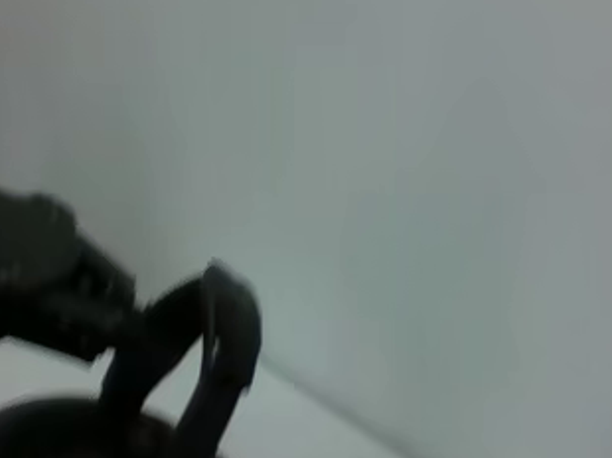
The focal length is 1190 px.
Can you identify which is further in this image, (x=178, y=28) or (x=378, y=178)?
(x=178, y=28)

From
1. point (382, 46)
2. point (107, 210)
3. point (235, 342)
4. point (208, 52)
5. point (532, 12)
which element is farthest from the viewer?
point (107, 210)

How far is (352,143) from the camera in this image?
64.1 centimetres

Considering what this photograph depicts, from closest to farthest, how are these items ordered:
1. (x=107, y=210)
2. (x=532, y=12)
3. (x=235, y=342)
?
1. (x=235, y=342)
2. (x=532, y=12)
3. (x=107, y=210)

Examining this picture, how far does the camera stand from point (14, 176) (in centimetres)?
105.0

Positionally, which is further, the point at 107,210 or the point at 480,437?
the point at 107,210

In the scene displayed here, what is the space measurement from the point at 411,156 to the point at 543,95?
0.094 m

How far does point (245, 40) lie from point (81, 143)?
0.252m

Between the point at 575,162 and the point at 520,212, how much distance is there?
0.040 meters

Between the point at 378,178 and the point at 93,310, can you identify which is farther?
the point at 378,178

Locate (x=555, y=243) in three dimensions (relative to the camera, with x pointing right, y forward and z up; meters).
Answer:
(0.108, 0.527, -0.007)

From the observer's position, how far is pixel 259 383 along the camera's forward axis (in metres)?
0.715

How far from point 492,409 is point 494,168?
0.114m

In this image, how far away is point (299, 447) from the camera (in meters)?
0.630

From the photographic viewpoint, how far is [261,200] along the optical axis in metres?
0.720

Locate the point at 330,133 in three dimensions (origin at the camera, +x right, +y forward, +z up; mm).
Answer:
(13, 657, 52)

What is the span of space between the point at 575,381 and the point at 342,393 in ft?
0.576

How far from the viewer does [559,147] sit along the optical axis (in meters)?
0.520

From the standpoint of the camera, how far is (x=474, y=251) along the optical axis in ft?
1.867

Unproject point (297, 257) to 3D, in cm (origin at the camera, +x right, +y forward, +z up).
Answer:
(-0.5, 69.4, -1.7)

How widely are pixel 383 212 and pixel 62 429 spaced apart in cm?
29.1

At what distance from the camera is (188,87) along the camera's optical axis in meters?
0.778

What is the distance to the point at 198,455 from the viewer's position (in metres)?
0.350
